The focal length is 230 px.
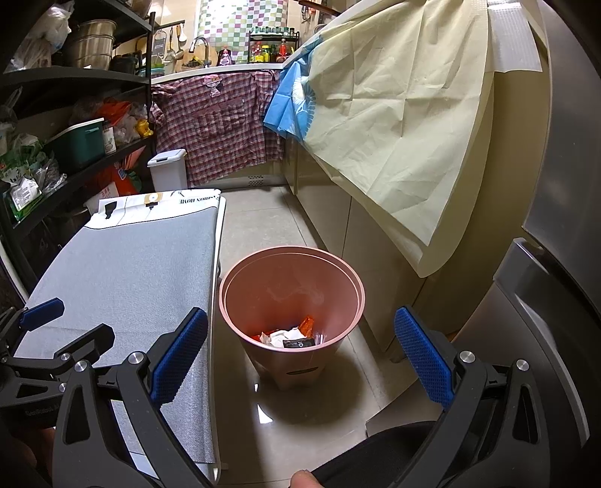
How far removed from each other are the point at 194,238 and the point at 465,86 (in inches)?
19.26

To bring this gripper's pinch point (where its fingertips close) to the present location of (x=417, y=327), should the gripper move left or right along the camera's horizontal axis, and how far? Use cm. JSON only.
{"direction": "right", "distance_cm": 5.0}

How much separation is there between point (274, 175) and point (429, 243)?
1403 millimetres

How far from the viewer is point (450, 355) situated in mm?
66

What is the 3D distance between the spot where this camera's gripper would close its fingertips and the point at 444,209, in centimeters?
15.5

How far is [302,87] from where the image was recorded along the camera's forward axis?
610 mm

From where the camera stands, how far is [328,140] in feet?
1.614

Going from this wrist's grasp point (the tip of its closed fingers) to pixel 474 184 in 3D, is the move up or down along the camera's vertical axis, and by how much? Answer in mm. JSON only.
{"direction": "up", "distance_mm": 98}

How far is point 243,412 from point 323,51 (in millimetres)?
889

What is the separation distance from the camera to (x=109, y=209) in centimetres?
51.8

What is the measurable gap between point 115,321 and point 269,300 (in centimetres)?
34.1

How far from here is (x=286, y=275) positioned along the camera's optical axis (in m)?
0.505

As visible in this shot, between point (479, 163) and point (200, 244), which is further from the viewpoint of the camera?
point (200, 244)

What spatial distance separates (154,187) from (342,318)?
117.4 cm

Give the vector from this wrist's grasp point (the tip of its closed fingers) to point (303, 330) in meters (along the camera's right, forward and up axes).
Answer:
(0.006, 0.385, -0.161)

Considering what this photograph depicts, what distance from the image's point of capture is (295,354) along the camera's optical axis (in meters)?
0.291

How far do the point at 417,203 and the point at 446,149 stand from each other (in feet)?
0.212

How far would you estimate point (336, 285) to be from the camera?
463mm

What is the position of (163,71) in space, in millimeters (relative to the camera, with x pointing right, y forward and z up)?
(-1065, 1154, 1361)

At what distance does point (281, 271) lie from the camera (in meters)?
0.498

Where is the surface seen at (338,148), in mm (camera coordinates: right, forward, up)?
(78, 440, 200)

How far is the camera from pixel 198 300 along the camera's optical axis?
0.952ft

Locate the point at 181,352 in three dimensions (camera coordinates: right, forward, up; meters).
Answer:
(-0.049, 0.078, -0.043)

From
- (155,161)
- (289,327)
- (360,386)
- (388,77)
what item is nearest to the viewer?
(388,77)

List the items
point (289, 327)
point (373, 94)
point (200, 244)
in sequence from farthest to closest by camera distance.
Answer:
point (289, 327) → point (200, 244) → point (373, 94)

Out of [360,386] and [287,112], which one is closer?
[360,386]

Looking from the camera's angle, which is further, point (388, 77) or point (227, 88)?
point (227, 88)
